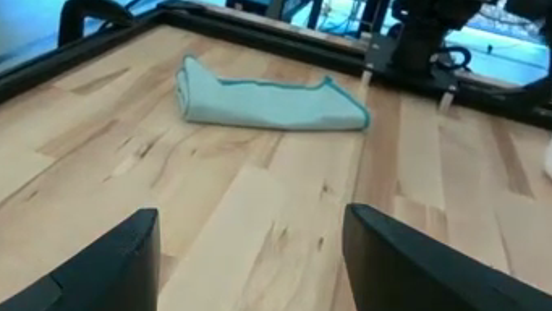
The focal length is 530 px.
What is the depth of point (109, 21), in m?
0.703
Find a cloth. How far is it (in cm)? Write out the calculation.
Position in the image: (240, 102)
Opposite edges: (176, 87), (367, 114)
Size in pixels = √((367 - 176)² + (114 - 87)²) = 193 px
Physical size ≈ 20.8 cm
Depth = focal length · physical size / size in pixels = 530 · 20.8 / 193 = 57.1 cm
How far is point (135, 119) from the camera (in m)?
0.508
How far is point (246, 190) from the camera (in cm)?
43.1
